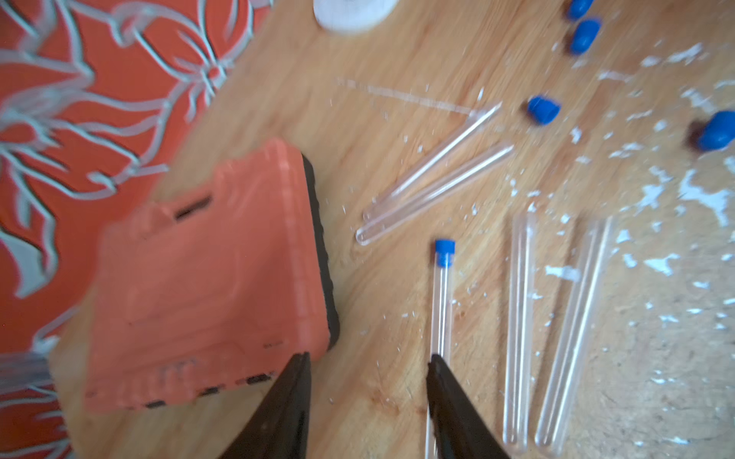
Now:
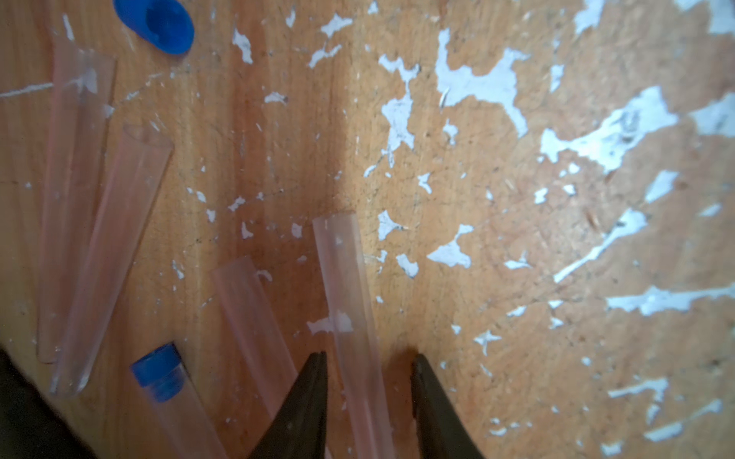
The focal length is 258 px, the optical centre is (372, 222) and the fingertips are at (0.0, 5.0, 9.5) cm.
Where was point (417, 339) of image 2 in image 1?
[619, 302]
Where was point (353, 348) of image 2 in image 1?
[574, 291]
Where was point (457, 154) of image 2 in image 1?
[680, 221]
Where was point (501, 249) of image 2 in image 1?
[693, 274]
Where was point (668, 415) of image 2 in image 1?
out of view
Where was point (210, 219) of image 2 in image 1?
[511, 194]
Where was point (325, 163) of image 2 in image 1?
[599, 196]
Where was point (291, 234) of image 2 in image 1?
[560, 219]
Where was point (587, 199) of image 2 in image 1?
out of view
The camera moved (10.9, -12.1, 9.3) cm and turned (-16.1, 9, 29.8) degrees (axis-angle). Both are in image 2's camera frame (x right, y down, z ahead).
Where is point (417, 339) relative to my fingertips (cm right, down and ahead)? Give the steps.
Same point in image 1: (619, 302)
Lens distortion: small
Corrected for the turn = (619, 302) rotated by (16.1, -9, -29.8) degrees = (544, 117)
Shift in y = 117 - 339 = -222 px
Pixels from centre = 117 - 222 = -105 px
Depth = (focal length * move down - pixels from centre * move ahead) / shift = (258 * (-12.1) - (-105) * 9.3) / (-222) = (-3121.8 - (-976.5)) / (-222) = -2145.3 / (-222) = 9.7 cm
Right of the camera: about 1.7 cm
Down from the camera: about 4.1 cm
Offset = (right, down, depth) - fingertips = (1.7, 4.1, 9.7) - (0.0, 5.0, 9.5) = (1.7, -0.9, 0.2) cm
If I closed now, would that point be between the fingertips? maybe
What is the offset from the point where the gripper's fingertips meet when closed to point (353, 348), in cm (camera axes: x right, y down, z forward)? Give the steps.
Same point in image 1: (574, 291)
Lens distortion: small
Corrected for the turn = (574, 291) rotated by (16.1, -9, -29.8) degrees = (509, 127)
Shift in y = 127 - 348 = -221 px
Pixels from centre = 127 - 222 = -95 px
Depth = (focal length * move down - pixels from centre * move ahead) / shift = (258 * (-12.1) - (-95) * 9.3) / (-221) = (-3121.8 - (-883.5)) / (-221) = -2238.3 / (-221) = 10.1 cm
Right of the camera: about -0.7 cm
Down from the camera: about 4.7 cm
Offset = (right, down, depth) - fingertips = (-0.7, 4.7, 10.1) - (0.0, 5.0, 9.5) = (-0.7, -0.3, 0.6) cm
If I closed now, would that point be between the fingertips? maybe
